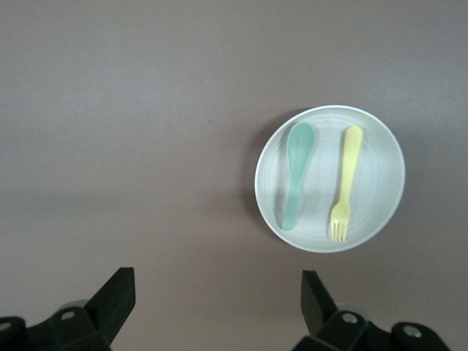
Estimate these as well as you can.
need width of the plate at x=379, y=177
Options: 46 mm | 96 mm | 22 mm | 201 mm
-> 201 mm
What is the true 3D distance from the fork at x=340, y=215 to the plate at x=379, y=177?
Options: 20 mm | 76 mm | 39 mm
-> 76 mm
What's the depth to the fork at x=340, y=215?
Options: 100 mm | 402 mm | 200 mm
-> 402 mm
